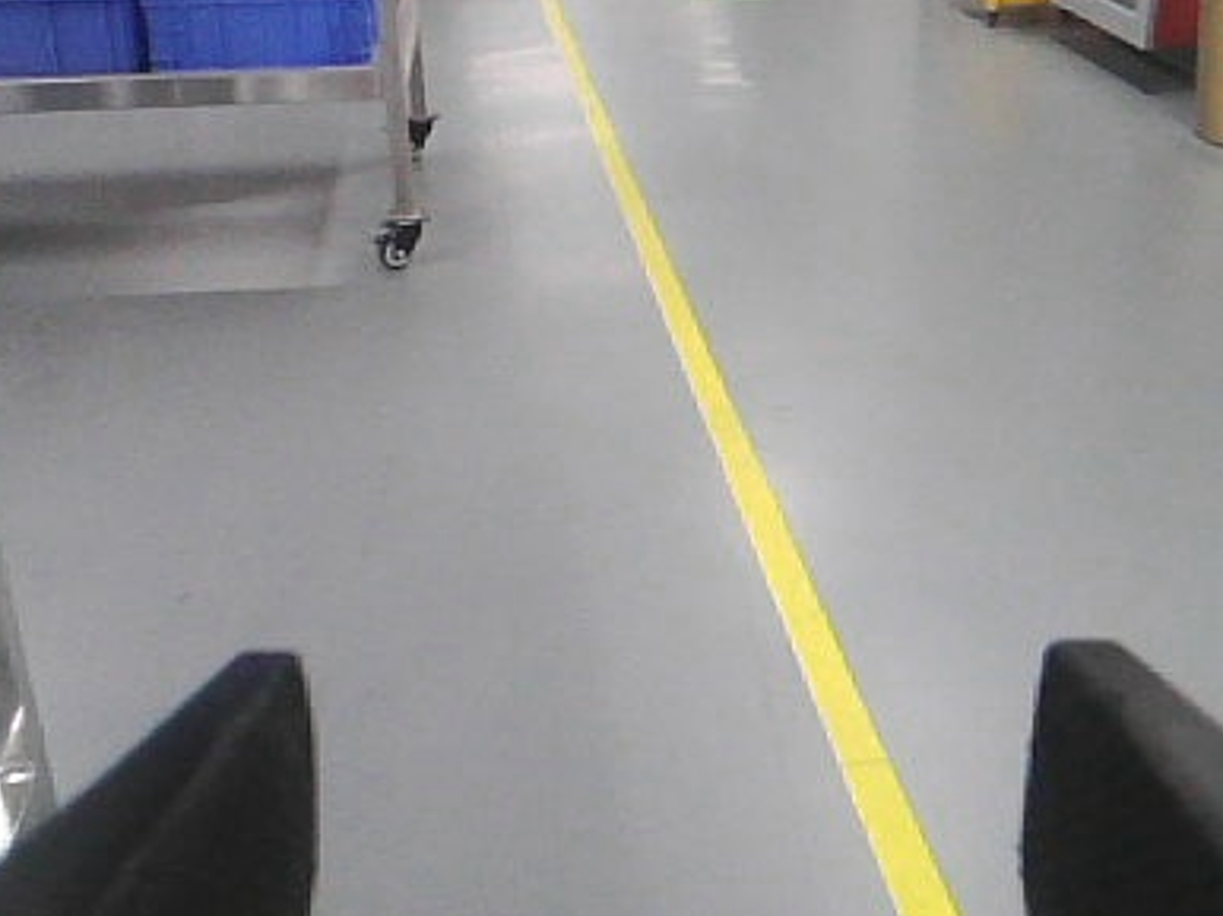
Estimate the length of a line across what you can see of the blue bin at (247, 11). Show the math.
Real size ≈ 41.3 cm
Edge pixels: (144, 15), (375, 7)
Apparent size = sqrt((375 - 144)^2 + (15 - 7)^2) = 231 px
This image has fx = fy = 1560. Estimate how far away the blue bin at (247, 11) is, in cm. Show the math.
Distance from the camera = focal length * real size / apparent size = 1560 * 41.3 / 231 = 278.9 cm
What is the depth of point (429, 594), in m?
1.974
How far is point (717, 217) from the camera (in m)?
3.278
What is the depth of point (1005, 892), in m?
1.504
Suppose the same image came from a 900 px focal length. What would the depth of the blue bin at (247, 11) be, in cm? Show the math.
Distance from the camera = focal length * real size / apparent size = 900 * 41.3 / 231 = 160.9 cm
